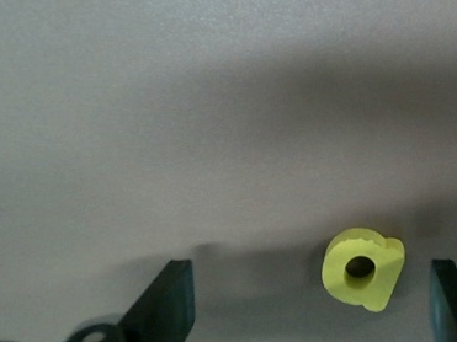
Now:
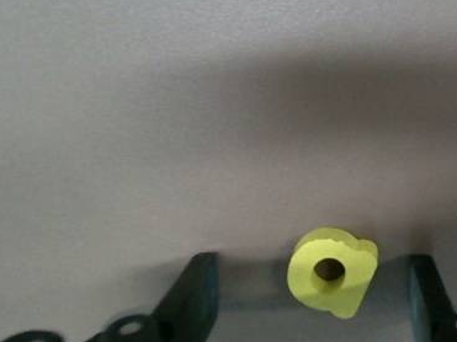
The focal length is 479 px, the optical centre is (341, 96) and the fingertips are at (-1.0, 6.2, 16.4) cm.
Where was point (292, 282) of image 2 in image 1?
[326, 279]
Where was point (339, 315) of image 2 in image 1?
[371, 309]
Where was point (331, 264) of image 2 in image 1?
[362, 261]
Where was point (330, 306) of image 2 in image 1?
[362, 301]
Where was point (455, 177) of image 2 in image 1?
out of view
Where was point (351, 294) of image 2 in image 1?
[381, 289]
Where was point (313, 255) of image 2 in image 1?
[345, 254]
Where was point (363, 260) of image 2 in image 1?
[392, 256]
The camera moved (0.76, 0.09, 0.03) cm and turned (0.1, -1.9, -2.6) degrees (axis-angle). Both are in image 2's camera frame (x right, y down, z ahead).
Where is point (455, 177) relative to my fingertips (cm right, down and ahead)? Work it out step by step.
Match in image 1: out of view, so can't triangulate
Estimated depth ≈ 14.9 cm
Right of the camera = (x - centre x) * depth / focal length = (455 - 341) * 14.9 / 479 = 3.5 cm
Down from the camera = (y - centre y) * depth / focal length = (177 - 96) * 14.9 / 479 = 2.5 cm
From the fingertips = (right, down, depth) - fingertips = (3.5, 2.5, 14.9) - (-1.0, 6.2, 16.4) = (4.5, -3.7, -1.5) cm
Between the fingers? no
